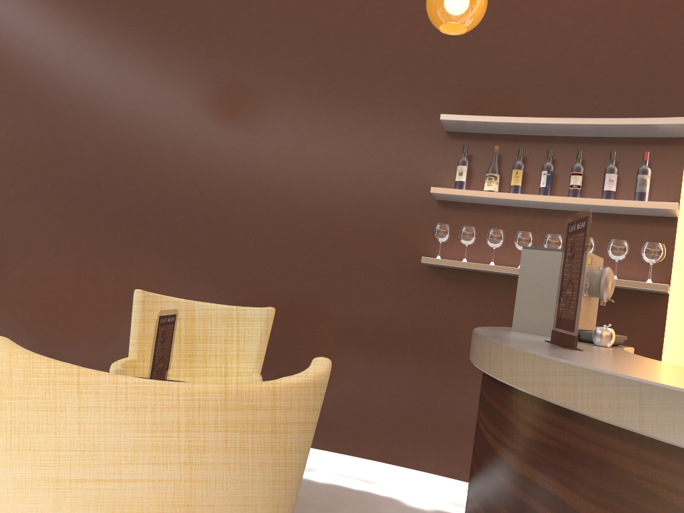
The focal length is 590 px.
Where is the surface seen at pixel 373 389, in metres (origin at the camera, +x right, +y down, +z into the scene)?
(0.20, 0.85, 3.79)

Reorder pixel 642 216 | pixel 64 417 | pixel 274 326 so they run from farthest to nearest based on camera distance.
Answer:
pixel 274 326 > pixel 642 216 > pixel 64 417

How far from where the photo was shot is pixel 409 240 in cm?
380

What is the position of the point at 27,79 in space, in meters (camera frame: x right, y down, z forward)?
(-2.13, -1.19, 4.01)

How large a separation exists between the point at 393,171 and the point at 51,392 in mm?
3067

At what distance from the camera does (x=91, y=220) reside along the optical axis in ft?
13.1

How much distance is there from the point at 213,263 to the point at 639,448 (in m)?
3.21

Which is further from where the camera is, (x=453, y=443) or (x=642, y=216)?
(x=453, y=443)

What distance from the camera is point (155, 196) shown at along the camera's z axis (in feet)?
13.2

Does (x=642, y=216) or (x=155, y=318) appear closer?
(x=155, y=318)

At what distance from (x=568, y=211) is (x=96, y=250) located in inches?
120

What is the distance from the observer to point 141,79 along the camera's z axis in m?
4.05

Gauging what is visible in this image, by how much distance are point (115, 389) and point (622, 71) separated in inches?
134

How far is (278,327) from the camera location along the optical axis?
3927mm

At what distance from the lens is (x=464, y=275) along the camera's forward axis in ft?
12.1

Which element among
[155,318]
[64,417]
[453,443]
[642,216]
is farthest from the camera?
[453,443]

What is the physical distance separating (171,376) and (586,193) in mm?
2562

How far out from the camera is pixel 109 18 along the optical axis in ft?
13.3

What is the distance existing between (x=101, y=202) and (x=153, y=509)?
10.9 feet

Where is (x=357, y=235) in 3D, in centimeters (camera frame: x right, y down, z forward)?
(10, -14, 388)

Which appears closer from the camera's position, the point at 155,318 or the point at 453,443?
the point at 155,318

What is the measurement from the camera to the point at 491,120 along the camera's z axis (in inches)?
136

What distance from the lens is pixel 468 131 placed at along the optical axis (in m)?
3.74
